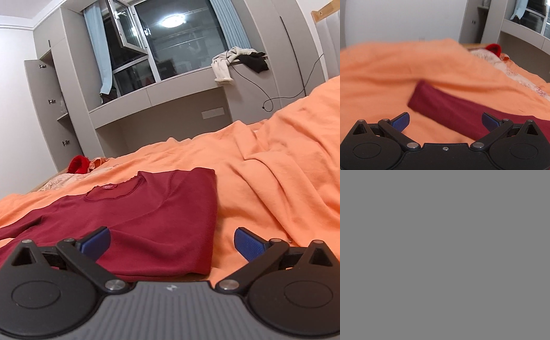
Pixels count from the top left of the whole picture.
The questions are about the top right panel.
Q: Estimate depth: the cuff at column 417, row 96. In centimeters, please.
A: 25 centimeters
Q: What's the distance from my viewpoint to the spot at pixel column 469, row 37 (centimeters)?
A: 184 centimeters
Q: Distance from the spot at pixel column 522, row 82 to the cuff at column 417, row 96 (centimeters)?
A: 66 centimeters
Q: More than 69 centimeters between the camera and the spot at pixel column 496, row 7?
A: yes
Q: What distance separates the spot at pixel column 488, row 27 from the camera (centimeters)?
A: 150 centimeters
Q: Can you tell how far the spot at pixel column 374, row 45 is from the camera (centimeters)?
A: 34 centimeters
